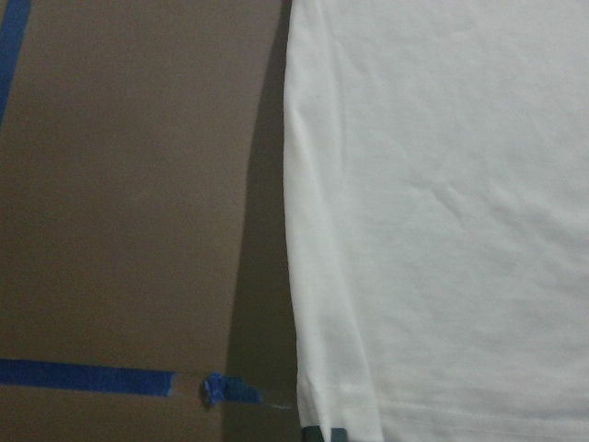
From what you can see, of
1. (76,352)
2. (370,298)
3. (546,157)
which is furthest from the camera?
(546,157)

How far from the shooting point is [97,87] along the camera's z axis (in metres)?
0.193

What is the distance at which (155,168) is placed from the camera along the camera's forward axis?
19.2 centimetres

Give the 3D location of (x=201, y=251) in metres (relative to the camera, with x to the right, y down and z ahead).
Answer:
(-0.041, 0.013, 0.189)

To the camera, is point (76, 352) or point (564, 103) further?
point (564, 103)

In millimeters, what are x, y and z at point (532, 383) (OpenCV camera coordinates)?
(113, 76, 203)

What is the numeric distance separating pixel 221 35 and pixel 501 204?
0.530 ft

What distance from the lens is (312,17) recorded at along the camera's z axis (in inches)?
8.47

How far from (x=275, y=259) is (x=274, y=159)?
0.047 metres

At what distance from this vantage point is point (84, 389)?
0.173 metres

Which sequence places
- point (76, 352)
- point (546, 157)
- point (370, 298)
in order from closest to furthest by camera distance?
point (76, 352)
point (370, 298)
point (546, 157)

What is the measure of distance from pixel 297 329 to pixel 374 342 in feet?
0.123

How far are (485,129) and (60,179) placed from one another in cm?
20.5

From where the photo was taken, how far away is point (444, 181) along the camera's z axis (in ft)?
0.698

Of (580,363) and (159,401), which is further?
(580,363)

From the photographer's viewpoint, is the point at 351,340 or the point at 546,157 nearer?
the point at 351,340

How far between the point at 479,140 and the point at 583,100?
71mm

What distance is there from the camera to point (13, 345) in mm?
171

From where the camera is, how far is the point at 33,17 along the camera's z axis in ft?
0.634

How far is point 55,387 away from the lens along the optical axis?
17.1cm

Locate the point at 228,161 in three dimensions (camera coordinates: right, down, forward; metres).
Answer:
(-0.031, -0.029, 0.197)

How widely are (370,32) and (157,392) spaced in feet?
0.648

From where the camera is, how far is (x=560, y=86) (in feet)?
0.767
